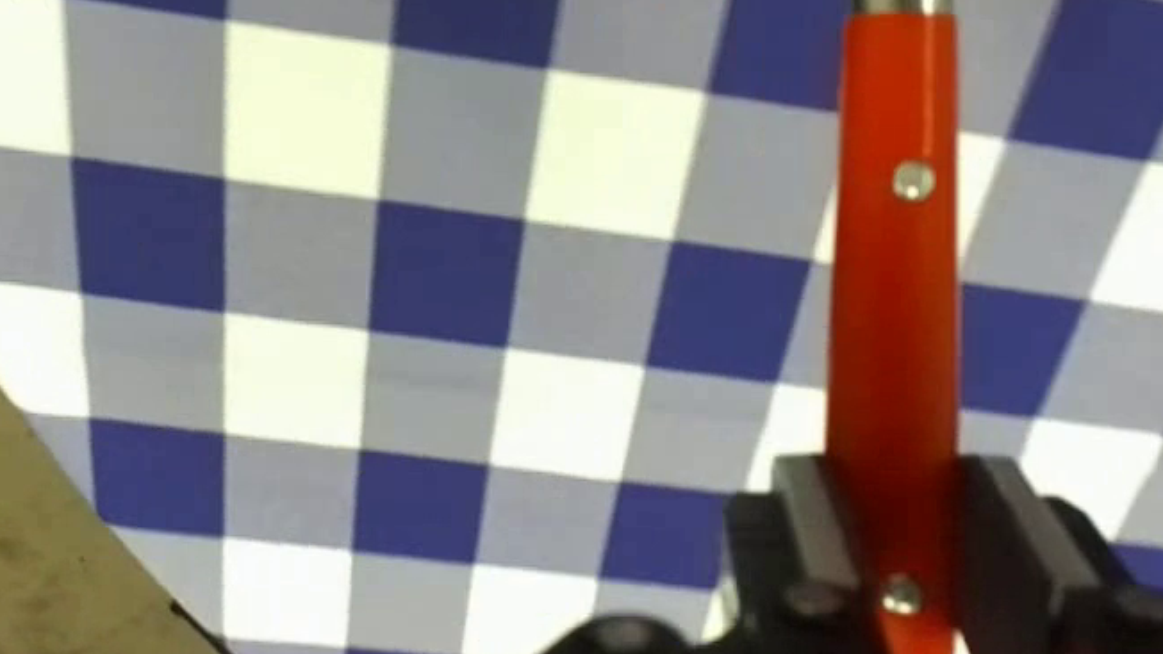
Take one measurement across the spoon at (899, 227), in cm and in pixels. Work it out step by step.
True size ≈ 1.5 cm
Endpoints: (834, 226), (956, 229)
Apparent size = √((956 − 834)² + (229 − 226)²) = 122 px
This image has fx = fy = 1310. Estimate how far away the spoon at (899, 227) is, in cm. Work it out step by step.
Depth = focal length × true size ÷ apparent size = 1310 × 1.5 ÷ 122 = 16.1 cm
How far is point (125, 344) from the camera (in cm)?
38.8
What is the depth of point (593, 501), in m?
0.42
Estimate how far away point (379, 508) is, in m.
0.42
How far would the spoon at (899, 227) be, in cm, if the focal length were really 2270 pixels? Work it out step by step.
Depth = focal length × true size ÷ apparent size = 2270 × 1.5 ÷ 122 = 27.9 cm
